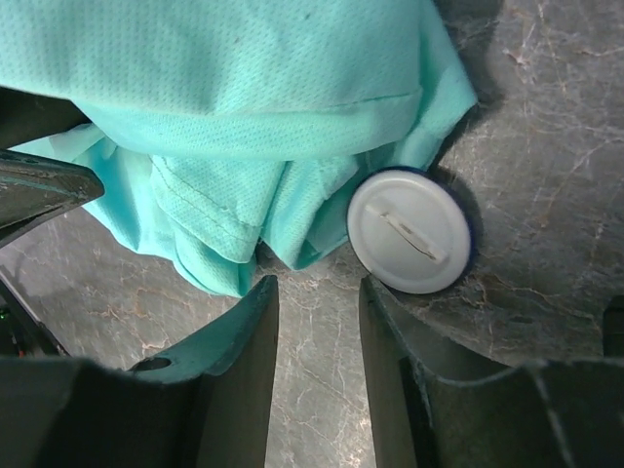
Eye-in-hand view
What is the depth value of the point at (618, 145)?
Close to 9.5cm.
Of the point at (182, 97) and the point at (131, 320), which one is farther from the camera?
Looks like the point at (131, 320).
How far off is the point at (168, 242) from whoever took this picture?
Somewhere near 21.2cm.
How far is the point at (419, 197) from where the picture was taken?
The depth is 12.6cm.
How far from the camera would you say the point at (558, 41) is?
It's roughly 9.8cm from the lens.
